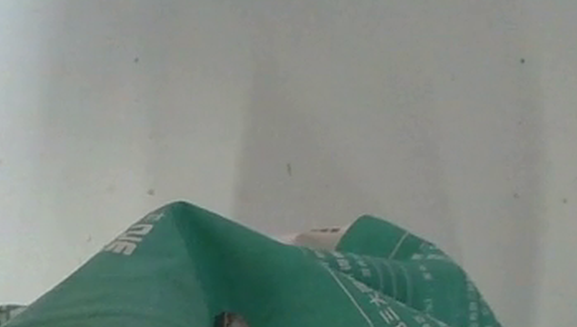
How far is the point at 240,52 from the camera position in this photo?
0.567 m

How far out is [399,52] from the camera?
0.533 metres

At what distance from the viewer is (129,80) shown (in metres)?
0.580

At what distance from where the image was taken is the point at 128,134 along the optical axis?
553mm

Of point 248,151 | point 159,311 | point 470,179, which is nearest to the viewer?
point 159,311

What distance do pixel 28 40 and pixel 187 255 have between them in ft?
1.779

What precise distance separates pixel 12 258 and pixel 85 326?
44.8 cm

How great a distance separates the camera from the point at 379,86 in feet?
1.715

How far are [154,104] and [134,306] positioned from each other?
454 mm

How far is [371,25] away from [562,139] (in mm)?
162

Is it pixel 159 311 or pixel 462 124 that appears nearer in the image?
pixel 159 311

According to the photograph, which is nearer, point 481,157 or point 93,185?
point 481,157

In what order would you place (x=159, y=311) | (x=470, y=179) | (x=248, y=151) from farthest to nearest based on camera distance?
(x=248, y=151) > (x=470, y=179) > (x=159, y=311)

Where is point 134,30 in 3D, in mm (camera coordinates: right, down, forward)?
(-131, -111, 605)

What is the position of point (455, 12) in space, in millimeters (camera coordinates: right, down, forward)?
(117, -106, 539)

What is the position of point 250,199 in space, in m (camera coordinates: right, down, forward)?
(-0.028, 0.026, 0.502)

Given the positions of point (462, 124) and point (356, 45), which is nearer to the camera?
point (462, 124)

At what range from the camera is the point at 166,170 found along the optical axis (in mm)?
529

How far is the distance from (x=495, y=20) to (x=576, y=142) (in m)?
0.110

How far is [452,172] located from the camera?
479 mm

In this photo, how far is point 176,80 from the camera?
0.569 m

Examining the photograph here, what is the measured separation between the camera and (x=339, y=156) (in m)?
0.503

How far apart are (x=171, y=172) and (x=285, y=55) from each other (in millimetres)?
125
